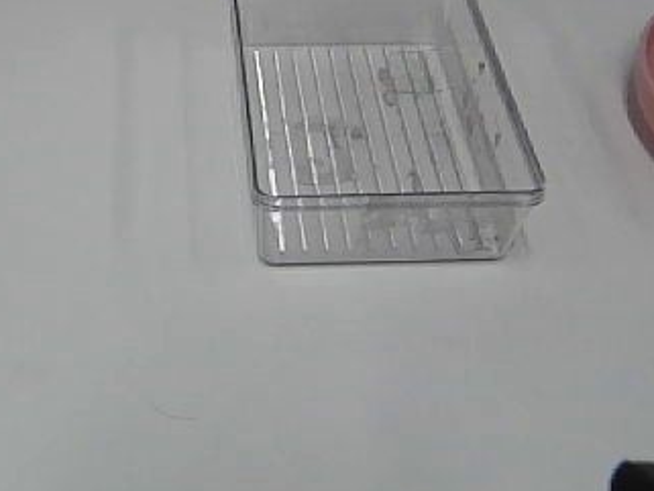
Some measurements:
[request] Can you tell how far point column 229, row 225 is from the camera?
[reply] I'd estimate 19.5 in.
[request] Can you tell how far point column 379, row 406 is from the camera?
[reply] I'd estimate 17.0 in.
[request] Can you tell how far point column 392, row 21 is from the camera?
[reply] I'd estimate 23.8 in.
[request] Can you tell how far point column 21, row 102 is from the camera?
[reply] I'd estimate 21.3 in.
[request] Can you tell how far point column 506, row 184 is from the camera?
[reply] I'd estimate 19.7 in.
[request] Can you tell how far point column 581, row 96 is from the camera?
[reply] I'd estimate 23.4 in.
